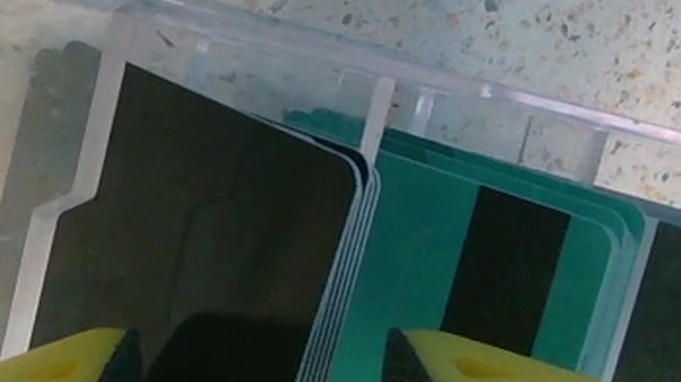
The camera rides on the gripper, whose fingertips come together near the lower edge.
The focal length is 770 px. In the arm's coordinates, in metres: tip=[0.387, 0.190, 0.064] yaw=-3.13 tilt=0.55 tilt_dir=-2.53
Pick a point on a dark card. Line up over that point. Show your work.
Dark card: pixel (213, 215)
Going straight down, the gripper lands at: (264, 367)
Gap right in the picture ≈ -0.003 m
Gap up in the picture ≈ 0.017 m
Picture right, in the arm's axes = (cos(yaw), sin(yaw)) = (cos(-3.13), sin(-3.13)) = (-1.000, -0.012)
Picture up, in the arm's axes = (-sin(yaw), cos(yaw)) = (0.012, -1.000)
Move = gap right × picture right + gap up × picture up = -0.003 × (-1.000, -0.012) + 0.017 × (0.012, -1.000) = (0.003, -0.017) m
Target = tip + move = (0.387, 0.190) + (0.003, -0.017) = (0.390, 0.173) m
Distance to move = √(0.003² + (-0.017)²) = 0.017 m
Lined up already (within 0.02 m)? 0.017 < 0.02, so yes
